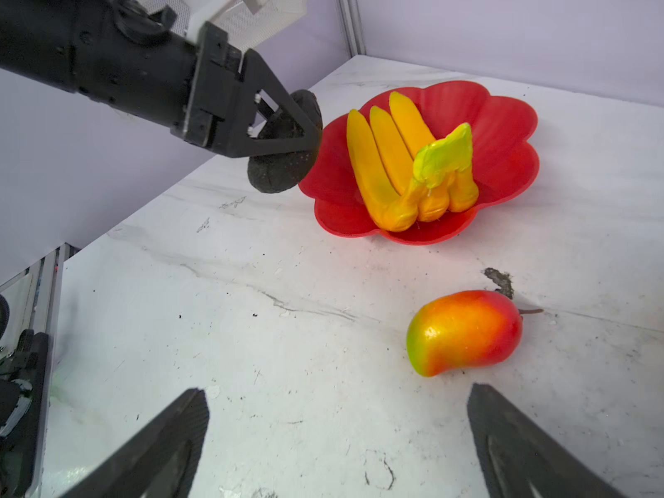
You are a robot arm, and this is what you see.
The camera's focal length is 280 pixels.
the black rough avocado at pixel column 277, row 172 distance from lens (mm)	235
range to the red scalloped fruit bowl at pixel column 501, row 129 (mm)	299
depth at the spot at column 621, row 240 (mm)	233
the spot at column 397, row 278 distance to camera (mm)	278
